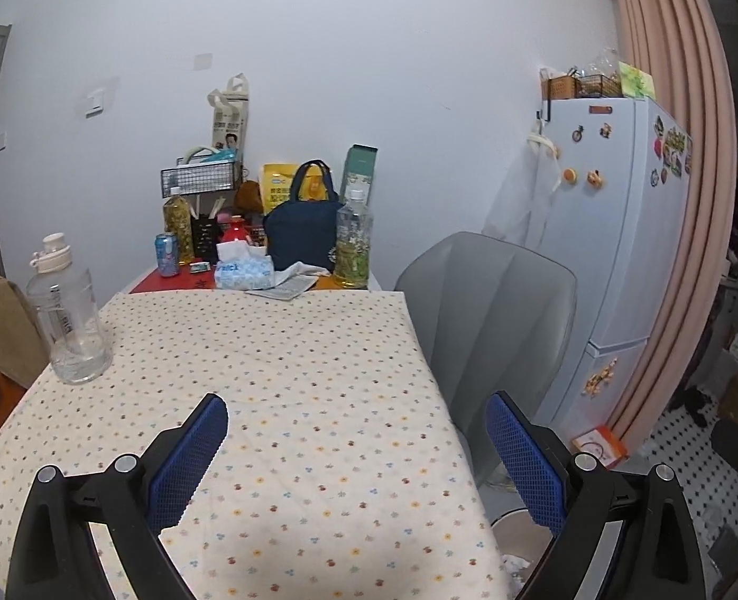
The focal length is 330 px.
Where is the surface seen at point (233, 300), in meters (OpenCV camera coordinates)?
(-0.291, 0.000, 0.658)

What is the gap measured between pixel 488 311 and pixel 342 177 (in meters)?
0.658

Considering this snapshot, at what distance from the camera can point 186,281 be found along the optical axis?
0.748 meters

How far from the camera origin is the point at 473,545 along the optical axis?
23.5 centimetres

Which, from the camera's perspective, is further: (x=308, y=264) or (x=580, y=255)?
(x=580, y=255)

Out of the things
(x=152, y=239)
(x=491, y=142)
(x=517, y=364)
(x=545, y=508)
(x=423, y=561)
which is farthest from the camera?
(x=491, y=142)

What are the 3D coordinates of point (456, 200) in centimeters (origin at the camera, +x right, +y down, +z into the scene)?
(33.8, -38.3, 118.1)

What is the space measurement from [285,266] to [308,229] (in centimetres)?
11.2

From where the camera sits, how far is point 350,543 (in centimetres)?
23.6

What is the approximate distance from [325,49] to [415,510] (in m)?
1.246

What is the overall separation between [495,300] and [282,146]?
83.3cm

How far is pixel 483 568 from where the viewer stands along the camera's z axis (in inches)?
8.24

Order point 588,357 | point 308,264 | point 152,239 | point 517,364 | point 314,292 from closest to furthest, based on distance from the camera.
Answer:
point 517,364
point 314,292
point 308,264
point 588,357
point 152,239

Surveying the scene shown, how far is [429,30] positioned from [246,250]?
3.430ft

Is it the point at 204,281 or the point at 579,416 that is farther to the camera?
the point at 579,416

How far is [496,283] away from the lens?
0.740m

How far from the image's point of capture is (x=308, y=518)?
25.7 cm

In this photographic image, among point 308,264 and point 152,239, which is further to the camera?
point 152,239

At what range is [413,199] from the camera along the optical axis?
1153 mm

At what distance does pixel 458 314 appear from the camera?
78.9 centimetres

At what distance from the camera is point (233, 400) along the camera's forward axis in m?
0.392

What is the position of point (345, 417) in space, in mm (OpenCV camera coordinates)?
(-29, 149, 393)

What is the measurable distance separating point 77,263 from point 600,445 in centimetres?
239.5
